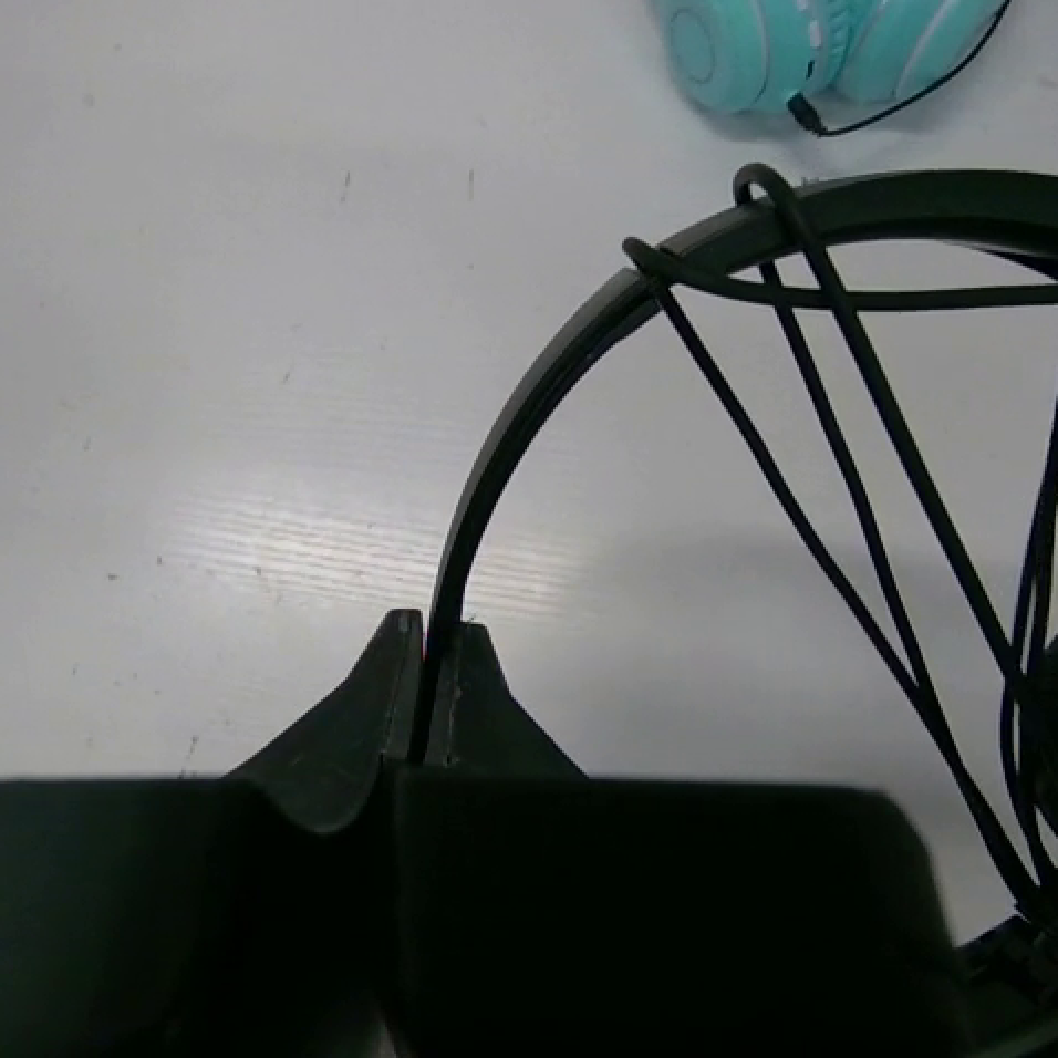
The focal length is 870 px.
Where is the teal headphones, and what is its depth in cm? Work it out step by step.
Location: (742, 54)
Opposite edges: (673, 67), (961, 67)
Apparent size = 961 - 673 = 288 px
Actual size ≈ 12.3 cm
Distance = focal length × actual size / apparent size = 870 × 12.3 / 288 = 37.2 cm
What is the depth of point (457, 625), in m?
0.13
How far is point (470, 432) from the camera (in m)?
0.42
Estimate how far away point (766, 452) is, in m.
0.40
